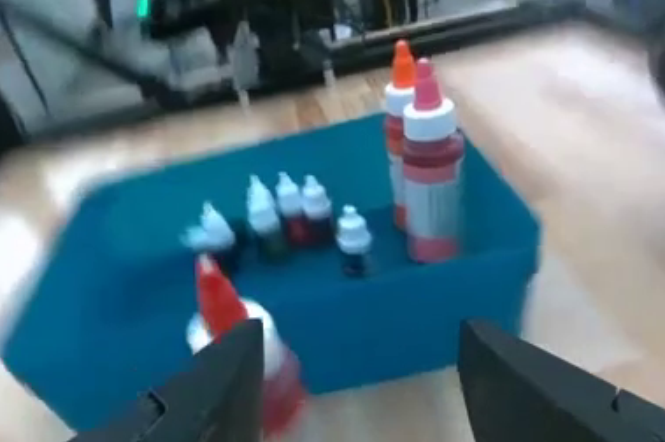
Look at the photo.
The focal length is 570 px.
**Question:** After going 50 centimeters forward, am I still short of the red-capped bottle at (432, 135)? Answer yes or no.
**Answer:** No

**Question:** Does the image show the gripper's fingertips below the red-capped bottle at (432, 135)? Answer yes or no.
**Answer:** Yes.

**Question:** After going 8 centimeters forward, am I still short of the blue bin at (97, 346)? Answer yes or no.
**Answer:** Yes

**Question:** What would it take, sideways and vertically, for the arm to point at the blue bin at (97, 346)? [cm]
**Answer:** 10.2 centimeters left and 7.5 centimeters down, roughly.

